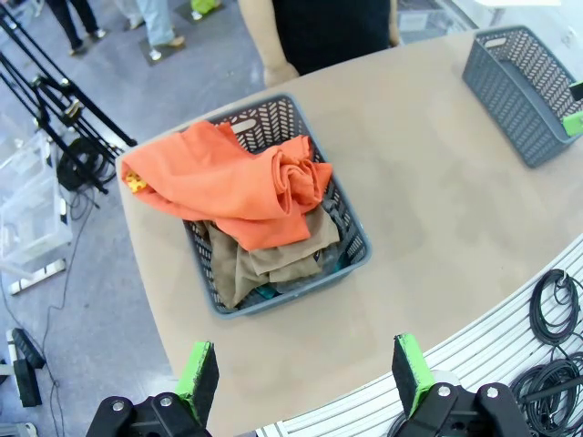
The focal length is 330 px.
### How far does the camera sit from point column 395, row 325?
Roughly 20.1 inches.

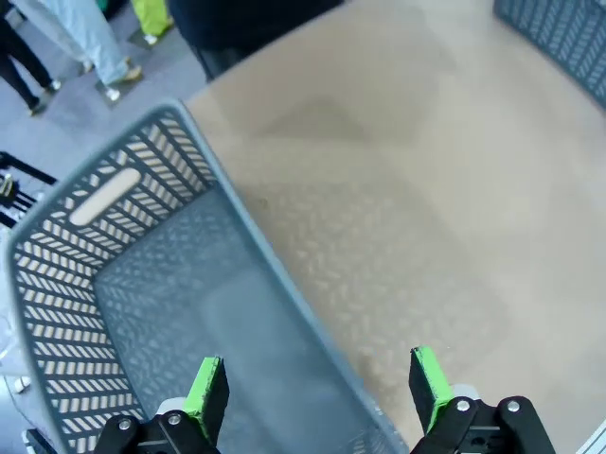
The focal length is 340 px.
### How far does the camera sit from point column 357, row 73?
Roughly 14.2 inches.

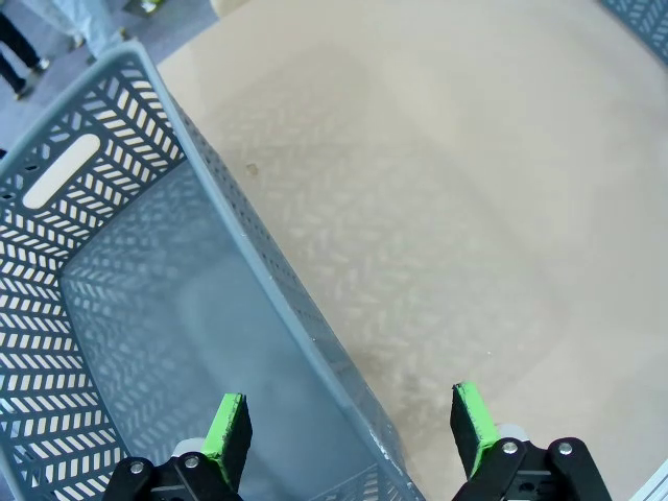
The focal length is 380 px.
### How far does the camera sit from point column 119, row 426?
Roughly 10.3 inches.

